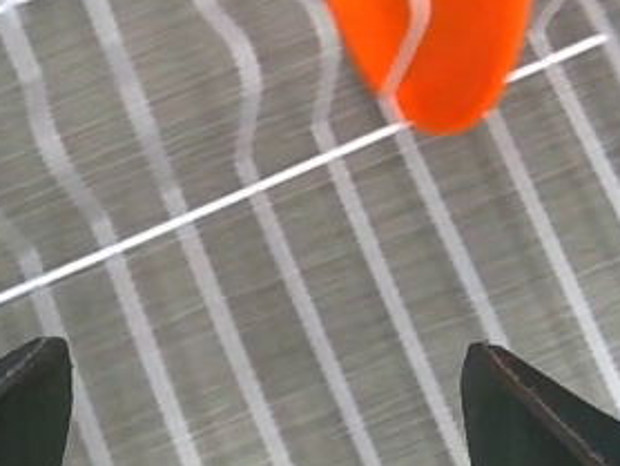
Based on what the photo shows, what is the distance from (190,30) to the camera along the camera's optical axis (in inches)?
14.32

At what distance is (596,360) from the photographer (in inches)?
13.10

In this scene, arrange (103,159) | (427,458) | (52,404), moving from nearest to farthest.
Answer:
(52,404) < (427,458) < (103,159)

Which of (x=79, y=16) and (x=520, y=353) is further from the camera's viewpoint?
(x=79, y=16)

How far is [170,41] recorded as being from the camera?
364 mm

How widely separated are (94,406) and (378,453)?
113 mm

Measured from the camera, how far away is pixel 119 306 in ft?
1.140

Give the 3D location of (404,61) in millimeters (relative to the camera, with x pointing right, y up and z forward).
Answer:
(31, 56, 291)

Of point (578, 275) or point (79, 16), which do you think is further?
point (79, 16)

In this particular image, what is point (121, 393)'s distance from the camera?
1.122ft

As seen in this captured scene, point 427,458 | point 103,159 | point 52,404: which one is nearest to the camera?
point 52,404

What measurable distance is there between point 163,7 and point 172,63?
0.025m

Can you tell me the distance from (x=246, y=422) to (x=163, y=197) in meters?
0.096

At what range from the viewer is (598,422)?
0.107 metres

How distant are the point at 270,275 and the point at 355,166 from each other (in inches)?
2.17

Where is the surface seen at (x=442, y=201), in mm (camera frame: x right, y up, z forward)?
(52, 12, 346)

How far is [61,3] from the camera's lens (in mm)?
369

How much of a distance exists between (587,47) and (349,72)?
0.299 ft

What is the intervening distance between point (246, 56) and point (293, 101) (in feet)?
0.090

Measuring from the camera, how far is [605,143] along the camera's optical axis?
34.6 cm

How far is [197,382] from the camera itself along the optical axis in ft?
1.118

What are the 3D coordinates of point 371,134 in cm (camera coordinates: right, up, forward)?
(2.4, 3.9, 35.0)

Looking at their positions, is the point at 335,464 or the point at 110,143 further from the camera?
the point at 110,143
